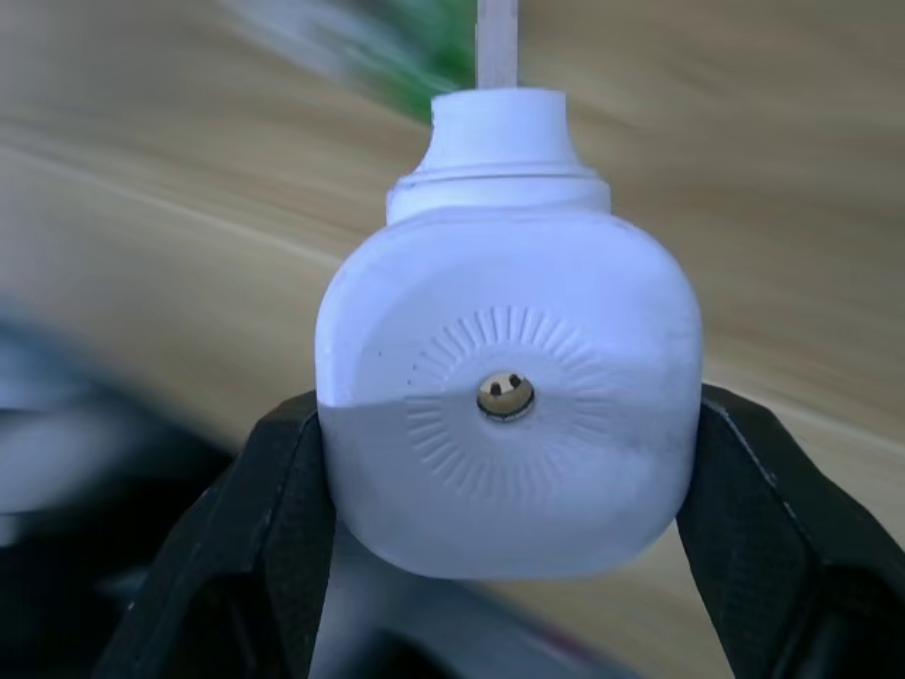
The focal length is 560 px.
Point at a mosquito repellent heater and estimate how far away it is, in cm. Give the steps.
Position in the image: (506, 343)
Endpoints: (328, 289), (692, 289)
Size in pixels = 692 - 328 = 364 px
Real size ≈ 5.2 cm
Depth = focal length × real size / size in pixels = 560 × 5.2 / 364 = 8.0 cm
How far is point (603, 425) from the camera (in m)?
0.080
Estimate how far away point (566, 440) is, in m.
0.081
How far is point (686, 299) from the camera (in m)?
0.078
